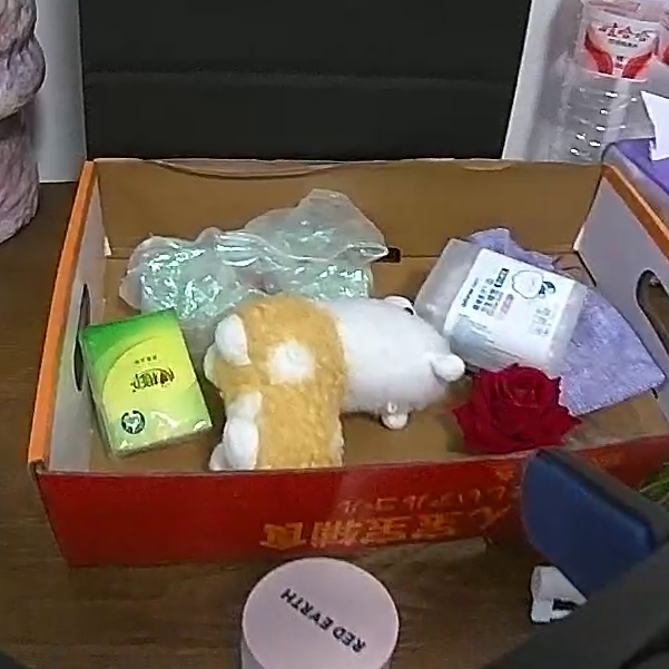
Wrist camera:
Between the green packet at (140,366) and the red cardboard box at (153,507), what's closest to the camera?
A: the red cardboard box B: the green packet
A: the red cardboard box
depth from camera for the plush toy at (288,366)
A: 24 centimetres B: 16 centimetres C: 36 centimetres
C: 36 centimetres
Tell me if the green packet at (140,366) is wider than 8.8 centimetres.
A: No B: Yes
A: No
